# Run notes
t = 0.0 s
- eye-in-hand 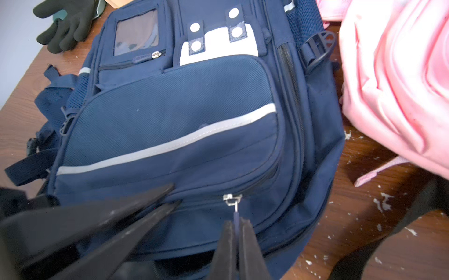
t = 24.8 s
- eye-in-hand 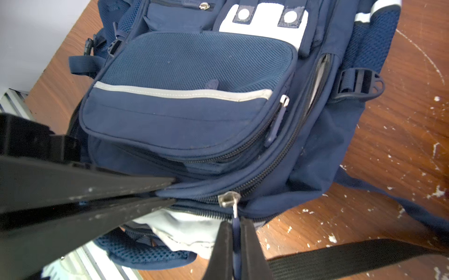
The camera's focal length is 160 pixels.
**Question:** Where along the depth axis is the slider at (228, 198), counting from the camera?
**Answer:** It's about 0.105 metres away.

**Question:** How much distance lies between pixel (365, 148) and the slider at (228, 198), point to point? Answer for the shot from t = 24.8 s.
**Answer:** Roughly 0.193 metres.

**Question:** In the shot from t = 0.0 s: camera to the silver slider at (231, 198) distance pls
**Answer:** The depth is 0.133 metres.

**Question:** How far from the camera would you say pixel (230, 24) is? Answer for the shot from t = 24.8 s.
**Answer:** I'd say 0.177 metres.

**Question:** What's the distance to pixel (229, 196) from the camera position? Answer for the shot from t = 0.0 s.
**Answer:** Somewhere near 0.128 metres.

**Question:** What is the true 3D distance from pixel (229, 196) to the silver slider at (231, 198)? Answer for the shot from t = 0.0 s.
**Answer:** About 0.006 metres, straight-line.

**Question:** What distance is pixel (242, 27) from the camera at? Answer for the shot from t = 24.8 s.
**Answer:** 0.170 metres, roughly.

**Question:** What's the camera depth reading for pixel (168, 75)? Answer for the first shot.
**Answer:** Estimated at 0.175 metres.

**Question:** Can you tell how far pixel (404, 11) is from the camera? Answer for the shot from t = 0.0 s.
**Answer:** Looks like 0.156 metres.

